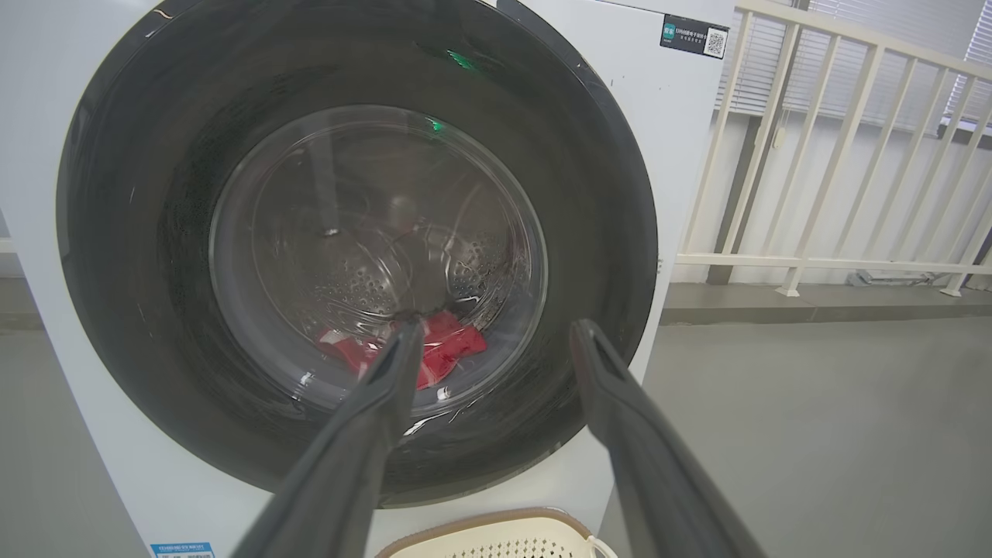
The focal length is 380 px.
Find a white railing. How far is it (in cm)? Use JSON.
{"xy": [824, 256], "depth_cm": 168.8}
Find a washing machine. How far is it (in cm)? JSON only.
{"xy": [229, 200], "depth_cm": 31.3}
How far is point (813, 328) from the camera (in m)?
1.528
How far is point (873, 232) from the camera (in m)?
1.677
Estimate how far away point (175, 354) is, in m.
0.322
